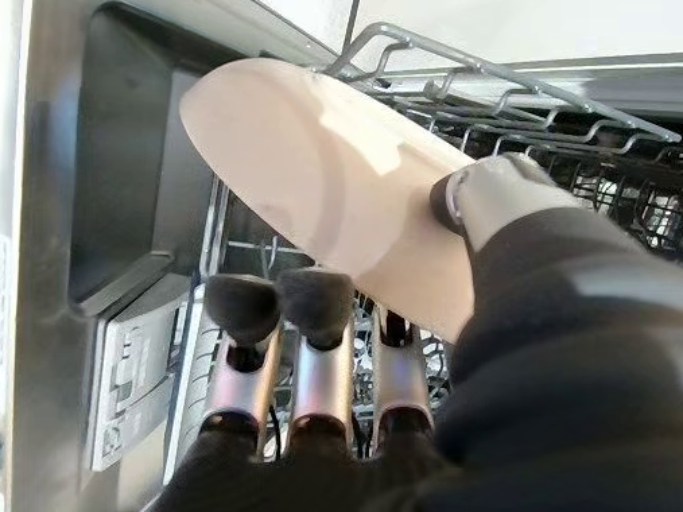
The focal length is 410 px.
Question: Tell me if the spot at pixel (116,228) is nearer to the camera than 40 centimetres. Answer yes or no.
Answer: yes

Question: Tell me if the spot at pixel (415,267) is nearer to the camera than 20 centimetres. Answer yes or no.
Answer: yes

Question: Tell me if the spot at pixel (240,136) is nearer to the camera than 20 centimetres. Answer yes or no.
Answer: yes

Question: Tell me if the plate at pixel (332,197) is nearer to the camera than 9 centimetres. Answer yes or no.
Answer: no

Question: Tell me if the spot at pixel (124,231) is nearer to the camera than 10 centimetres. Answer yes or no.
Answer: no

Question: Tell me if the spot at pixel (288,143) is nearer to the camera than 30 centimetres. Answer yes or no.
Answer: yes

